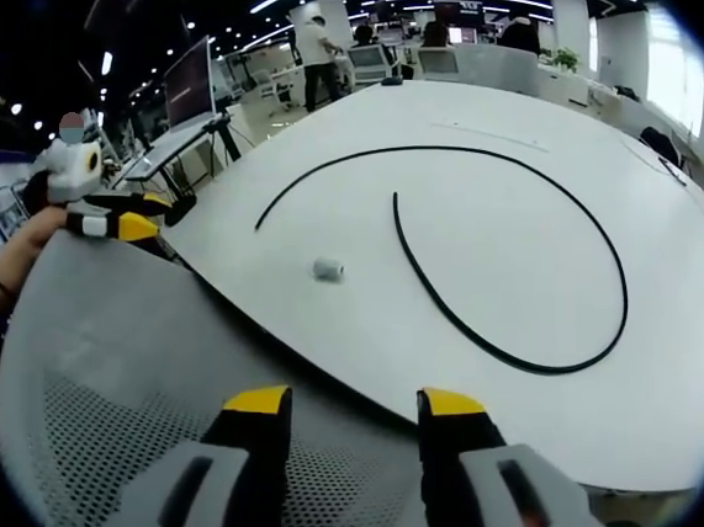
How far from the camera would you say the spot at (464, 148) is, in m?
Depth: 0.433 metres.
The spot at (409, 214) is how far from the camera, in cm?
Estimated at 33.5 centimetres.
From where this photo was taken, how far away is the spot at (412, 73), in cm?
Around 266.7 centimetres.
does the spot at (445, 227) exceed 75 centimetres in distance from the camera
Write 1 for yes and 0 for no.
0
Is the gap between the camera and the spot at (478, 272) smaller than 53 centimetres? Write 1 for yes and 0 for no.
1
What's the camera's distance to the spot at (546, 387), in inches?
Roughly 6.3 inches from the viewpoint.
